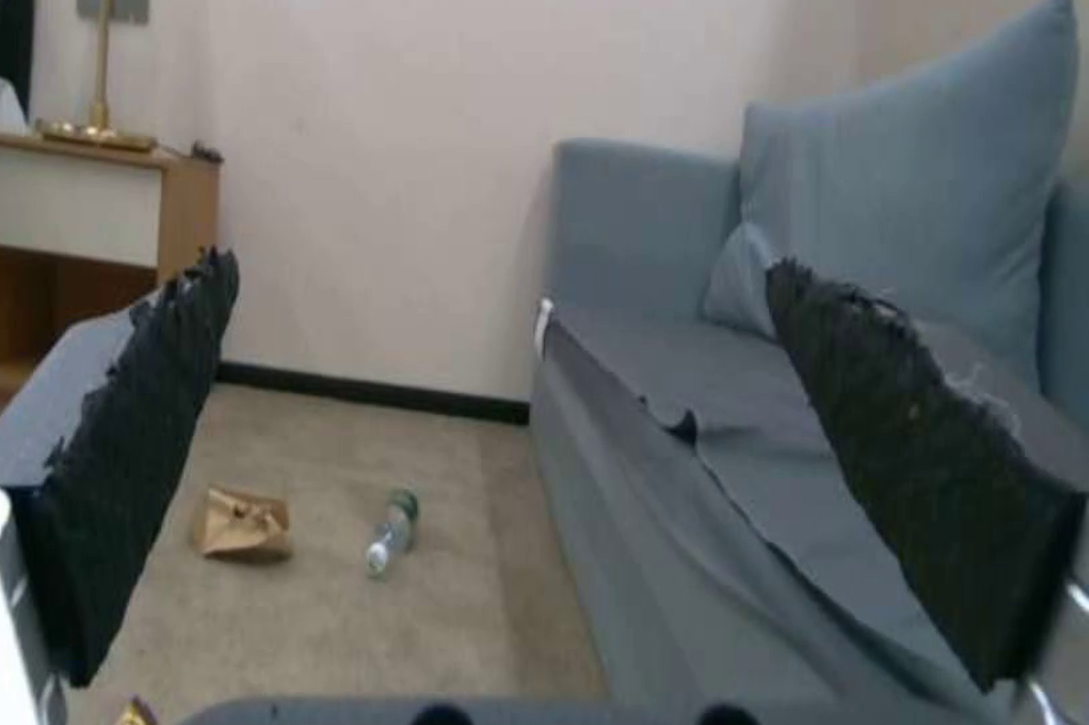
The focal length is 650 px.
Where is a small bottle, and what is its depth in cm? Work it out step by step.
Position in the image: (392, 531)
Edges: (376, 576), (413, 493)
Size in the image = √((413 − 376)² + (576 − 493)²) = 91 px
True size ≈ 14.3 cm
Distance = focal length × true size ÷ size in the image = 650 × 14.3 ÷ 91 = 102.1 cm
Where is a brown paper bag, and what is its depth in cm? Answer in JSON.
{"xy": [244, 521], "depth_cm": 100.2}
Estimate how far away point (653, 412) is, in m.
0.737
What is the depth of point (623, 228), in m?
1.525
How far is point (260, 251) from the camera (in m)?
1.662
